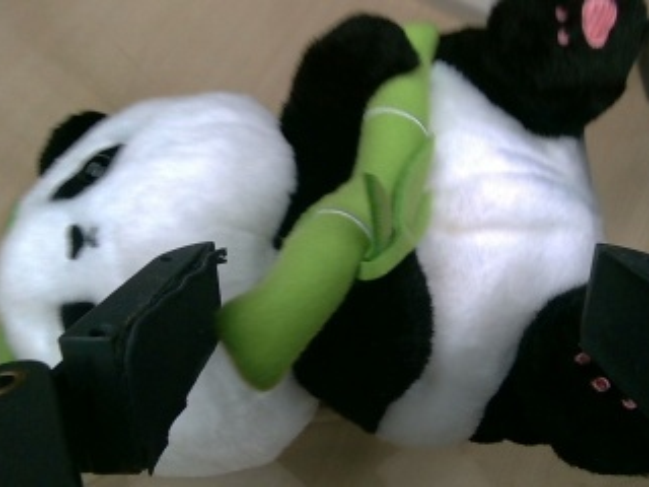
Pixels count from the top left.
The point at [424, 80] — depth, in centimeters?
13.3 cm
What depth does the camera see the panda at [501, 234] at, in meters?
0.120 m
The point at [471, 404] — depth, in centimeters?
12.4 cm
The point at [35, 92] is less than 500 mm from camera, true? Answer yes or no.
yes
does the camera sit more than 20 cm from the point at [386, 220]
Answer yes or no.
no
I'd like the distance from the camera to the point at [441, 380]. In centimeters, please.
12.1 cm
